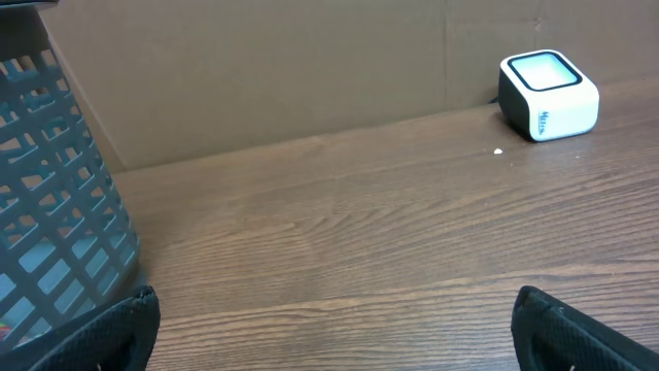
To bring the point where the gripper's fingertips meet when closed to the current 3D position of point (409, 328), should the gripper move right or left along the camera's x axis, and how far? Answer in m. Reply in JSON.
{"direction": "right", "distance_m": 0.064}

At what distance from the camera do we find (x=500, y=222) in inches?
13.57

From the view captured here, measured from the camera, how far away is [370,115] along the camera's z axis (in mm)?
620

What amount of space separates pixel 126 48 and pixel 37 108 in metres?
0.396

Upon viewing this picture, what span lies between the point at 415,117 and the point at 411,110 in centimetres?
1.6

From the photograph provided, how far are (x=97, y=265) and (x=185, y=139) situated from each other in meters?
0.409

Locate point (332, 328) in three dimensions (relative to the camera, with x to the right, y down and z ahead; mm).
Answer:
(1, 119, 281)

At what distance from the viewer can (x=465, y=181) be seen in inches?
16.29

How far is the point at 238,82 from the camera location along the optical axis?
59.8 centimetres

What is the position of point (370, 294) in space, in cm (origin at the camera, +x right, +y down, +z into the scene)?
(3.6, 9.7, 30.2)

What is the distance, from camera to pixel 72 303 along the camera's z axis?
0.864 ft

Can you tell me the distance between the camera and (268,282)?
1.113ft

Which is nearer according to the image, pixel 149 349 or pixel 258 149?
pixel 149 349

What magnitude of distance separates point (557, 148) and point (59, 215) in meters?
0.542

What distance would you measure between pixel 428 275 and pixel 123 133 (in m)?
0.644

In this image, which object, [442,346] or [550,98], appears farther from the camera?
[550,98]

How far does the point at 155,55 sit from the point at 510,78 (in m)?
0.572

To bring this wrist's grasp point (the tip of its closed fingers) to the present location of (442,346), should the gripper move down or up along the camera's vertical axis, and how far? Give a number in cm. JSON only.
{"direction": "down", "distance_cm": 8.6}

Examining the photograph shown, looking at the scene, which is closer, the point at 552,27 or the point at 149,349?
the point at 149,349

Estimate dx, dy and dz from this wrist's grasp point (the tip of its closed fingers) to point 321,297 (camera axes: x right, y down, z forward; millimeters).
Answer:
(-7, 69, 215)

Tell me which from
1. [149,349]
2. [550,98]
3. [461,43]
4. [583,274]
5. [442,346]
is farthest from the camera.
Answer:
[461,43]

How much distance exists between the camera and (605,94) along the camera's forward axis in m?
0.536

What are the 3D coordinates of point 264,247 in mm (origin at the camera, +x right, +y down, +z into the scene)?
(-77, 71, 386)

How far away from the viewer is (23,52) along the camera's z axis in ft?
0.778

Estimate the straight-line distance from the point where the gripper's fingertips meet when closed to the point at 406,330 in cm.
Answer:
19.8

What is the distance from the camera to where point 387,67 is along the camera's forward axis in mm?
574

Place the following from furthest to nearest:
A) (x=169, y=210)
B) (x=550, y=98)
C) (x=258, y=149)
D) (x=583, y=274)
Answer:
(x=258, y=149) → (x=169, y=210) → (x=550, y=98) → (x=583, y=274)
